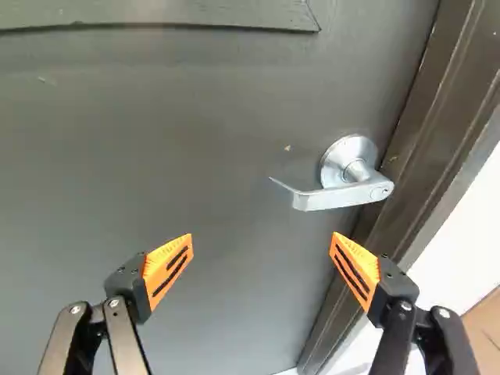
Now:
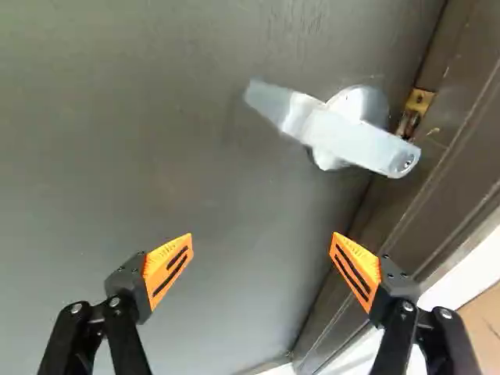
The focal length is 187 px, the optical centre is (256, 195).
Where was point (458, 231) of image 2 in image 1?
[413, 226]
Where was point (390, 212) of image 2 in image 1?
[371, 215]
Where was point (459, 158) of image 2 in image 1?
[410, 177]
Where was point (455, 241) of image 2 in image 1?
[412, 233]
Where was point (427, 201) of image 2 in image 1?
[394, 206]
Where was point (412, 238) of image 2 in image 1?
[387, 234]
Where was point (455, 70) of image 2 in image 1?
[404, 122]
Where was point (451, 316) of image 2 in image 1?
on the gripper
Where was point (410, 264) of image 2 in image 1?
[386, 254]
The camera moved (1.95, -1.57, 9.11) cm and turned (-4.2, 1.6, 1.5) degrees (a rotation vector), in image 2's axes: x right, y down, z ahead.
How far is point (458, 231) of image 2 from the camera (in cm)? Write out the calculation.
Same point in image 1: (413, 226)
Lens distortion: too large to triangulate
Depth by eye ≈ 17.3 cm
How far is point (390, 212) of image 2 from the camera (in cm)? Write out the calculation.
Same point in image 1: (371, 215)
Lens distortion: small
Without the rotation = (371, 215) rotated by (4.2, -1.6, -1.5) degrees = (364, 198)
Disparity in x = 364 − 390 = -26 px
Pixels from centre = 364 − 256 = 108 px
Depth = (focal length × move right − pixels from centre × move ahead) / disparity = (187 × 1.95 − 108 × 9.11) / (-26) = (364.65 − 983.88) / (-26) = -619.23 / (-26) = 23.8 cm
